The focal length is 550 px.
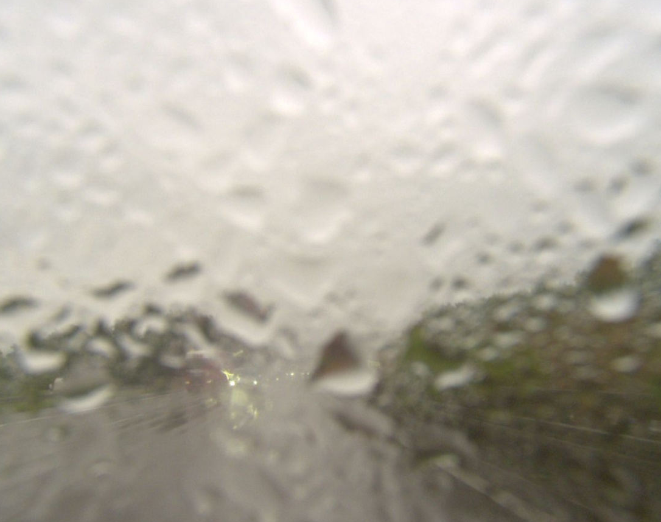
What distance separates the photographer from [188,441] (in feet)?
40.9

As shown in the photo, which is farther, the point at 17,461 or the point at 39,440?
the point at 39,440

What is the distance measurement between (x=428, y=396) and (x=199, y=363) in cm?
4094

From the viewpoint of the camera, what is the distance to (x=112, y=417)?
20.7 meters

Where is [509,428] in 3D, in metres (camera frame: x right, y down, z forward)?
(2.56, 2.46, 8.04)

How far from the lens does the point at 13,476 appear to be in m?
8.47

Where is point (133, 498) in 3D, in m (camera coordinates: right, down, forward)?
(-2.67, 3.15, 6.73)

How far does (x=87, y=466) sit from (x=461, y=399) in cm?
707

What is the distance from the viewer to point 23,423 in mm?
18850

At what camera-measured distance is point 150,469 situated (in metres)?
8.96

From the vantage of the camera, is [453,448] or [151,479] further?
[453,448]

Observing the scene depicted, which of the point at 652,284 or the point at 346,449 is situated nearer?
the point at 346,449

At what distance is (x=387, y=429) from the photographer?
1473 centimetres

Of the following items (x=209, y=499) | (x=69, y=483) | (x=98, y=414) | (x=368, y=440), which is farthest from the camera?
(x=98, y=414)

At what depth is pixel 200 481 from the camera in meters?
6.74

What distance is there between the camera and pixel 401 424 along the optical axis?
47.4ft

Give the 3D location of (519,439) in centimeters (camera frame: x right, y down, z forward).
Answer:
(269, 261, 795)

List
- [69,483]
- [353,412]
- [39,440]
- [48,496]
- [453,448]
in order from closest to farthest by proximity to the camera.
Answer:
[48,496]
[69,483]
[453,448]
[39,440]
[353,412]

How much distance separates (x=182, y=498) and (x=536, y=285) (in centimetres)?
7586

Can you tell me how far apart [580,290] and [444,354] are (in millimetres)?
55804

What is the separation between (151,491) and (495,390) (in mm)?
6068

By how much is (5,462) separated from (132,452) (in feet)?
8.15

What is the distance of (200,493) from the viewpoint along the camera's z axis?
6.10 m
